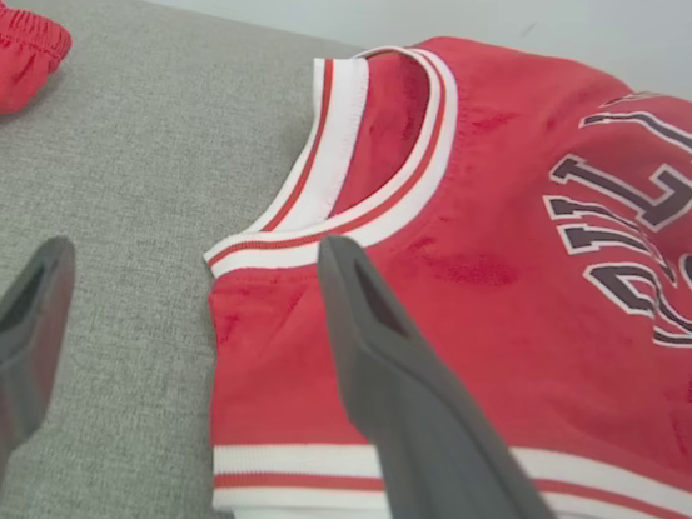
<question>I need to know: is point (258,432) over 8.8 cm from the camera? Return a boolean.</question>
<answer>True</answer>
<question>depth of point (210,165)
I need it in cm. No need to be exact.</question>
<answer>26 cm</answer>
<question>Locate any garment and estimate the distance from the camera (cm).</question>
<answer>(512,263), 26 cm</answer>
